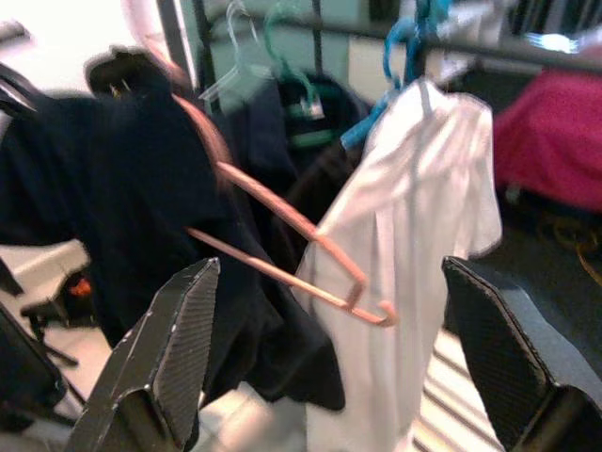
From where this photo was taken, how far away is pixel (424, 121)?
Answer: The camera is 13.9 inches from pixel (424, 121).
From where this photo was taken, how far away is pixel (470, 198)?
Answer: The camera is 19.1 inches from pixel (470, 198).
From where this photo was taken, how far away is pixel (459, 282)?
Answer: The camera is 4.0 inches from pixel (459, 282).
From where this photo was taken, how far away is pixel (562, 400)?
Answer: The camera is 2.6 inches from pixel (562, 400).
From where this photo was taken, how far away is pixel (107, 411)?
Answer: The camera is 2.5 inches from pixel (107, 411).
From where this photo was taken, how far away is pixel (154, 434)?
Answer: The camera is 2.8 inches from pixel (154, 434).
